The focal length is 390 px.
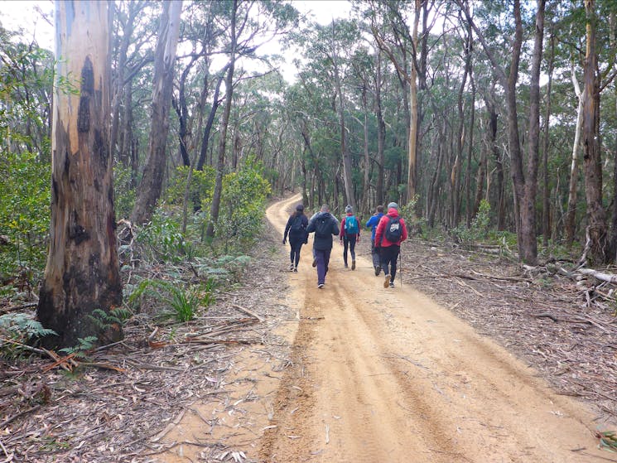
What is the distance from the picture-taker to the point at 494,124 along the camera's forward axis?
19531mm

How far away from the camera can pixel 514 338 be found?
526 cm

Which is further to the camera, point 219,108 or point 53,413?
point 219,108

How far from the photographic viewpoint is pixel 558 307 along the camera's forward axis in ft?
22.4

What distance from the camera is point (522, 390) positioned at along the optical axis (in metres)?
3.83

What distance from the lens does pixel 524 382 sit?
4.00 meters

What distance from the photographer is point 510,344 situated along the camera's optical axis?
502 centimetres

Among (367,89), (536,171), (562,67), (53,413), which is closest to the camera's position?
(53,413)

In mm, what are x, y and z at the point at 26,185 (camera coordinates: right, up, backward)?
(-4295, 705, -5961)

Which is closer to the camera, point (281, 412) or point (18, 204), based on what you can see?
point (281, 412)

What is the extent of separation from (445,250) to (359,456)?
1228 centimetres

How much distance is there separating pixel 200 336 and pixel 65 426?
1.95 m

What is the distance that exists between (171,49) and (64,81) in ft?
20.6

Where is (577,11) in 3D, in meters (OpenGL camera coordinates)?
(8.10, 6.63, -11.79)

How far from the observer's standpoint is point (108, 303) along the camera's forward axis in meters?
4.34

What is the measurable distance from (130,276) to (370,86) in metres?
24.3

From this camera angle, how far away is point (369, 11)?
19.8 metres

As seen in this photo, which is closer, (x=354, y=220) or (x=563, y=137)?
(x=354, y=220)

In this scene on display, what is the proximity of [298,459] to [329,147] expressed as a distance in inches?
1126

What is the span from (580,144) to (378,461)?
21.7 metres

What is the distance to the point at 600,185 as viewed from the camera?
1151 cm

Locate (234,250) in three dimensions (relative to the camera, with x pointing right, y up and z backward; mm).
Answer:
(-2248, -581, -11953)

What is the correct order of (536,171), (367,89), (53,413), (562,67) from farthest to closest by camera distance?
1. (367,89)
2. (562,67)
3. (536,171)
4. (53,413)
